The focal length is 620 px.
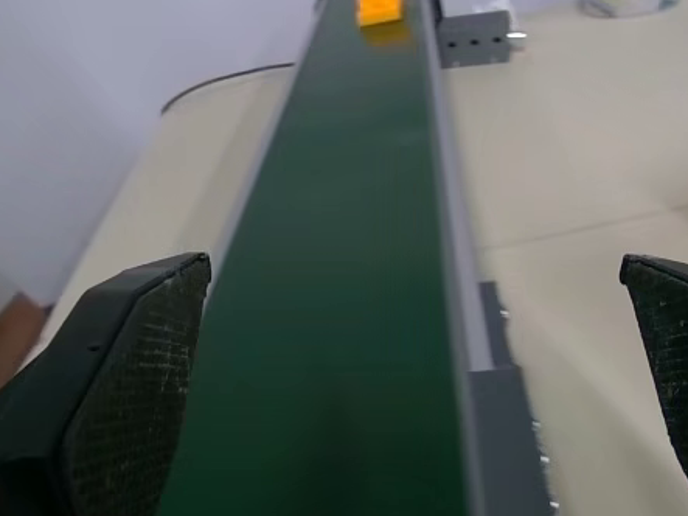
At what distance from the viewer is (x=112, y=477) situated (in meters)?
0.067

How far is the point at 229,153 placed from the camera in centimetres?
50.5

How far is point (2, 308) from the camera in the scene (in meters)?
0.680

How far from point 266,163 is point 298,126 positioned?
41 mm

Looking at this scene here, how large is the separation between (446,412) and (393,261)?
7.0cm

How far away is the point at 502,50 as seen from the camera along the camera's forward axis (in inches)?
20.11

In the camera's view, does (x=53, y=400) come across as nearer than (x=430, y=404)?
Yes

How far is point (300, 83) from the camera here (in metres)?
0.397

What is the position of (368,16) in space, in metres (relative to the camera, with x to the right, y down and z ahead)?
(0.020, -0.190, 0.472)

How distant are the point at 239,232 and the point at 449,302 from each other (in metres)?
0.103

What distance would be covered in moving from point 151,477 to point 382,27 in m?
0.437

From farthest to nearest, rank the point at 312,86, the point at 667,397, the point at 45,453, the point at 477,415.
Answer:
the point at 312,86, the point at 477,415, the point at 667,397, the point at 45,453

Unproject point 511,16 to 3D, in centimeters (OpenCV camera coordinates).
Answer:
(15.2, -21.9, 54.0)

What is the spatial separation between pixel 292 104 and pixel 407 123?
0.094 metres

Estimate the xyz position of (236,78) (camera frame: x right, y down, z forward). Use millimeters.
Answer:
(-113, -191, 647)

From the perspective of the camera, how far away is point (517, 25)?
58.7 cm

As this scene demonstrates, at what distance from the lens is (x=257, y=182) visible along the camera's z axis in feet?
0.940

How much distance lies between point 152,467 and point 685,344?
7.3 cm

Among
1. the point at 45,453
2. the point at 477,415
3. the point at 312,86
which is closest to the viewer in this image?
the point at 45,453

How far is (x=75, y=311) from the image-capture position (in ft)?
0.252

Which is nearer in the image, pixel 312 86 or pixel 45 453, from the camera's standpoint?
pixel 45 453

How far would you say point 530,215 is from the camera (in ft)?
1.087

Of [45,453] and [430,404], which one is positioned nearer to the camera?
[45,453]
